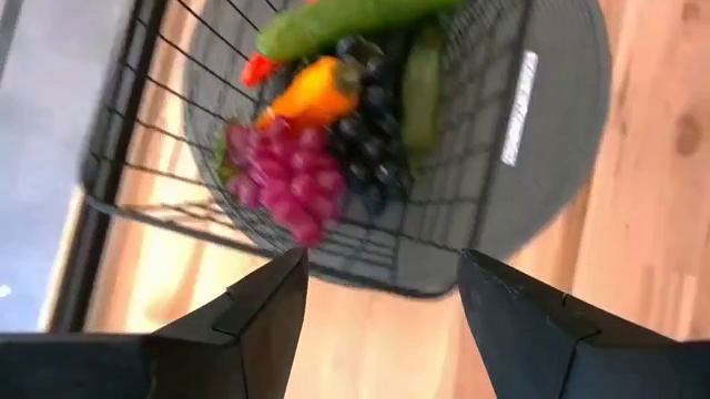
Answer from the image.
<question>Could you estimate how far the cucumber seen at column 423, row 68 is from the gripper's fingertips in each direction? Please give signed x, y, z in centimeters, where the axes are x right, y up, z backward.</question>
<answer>4.0, 12.2, -16.4</answer>
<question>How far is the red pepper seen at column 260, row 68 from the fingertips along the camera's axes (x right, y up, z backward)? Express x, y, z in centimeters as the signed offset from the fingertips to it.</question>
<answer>-9.1, 13.2, -18.9</answer>
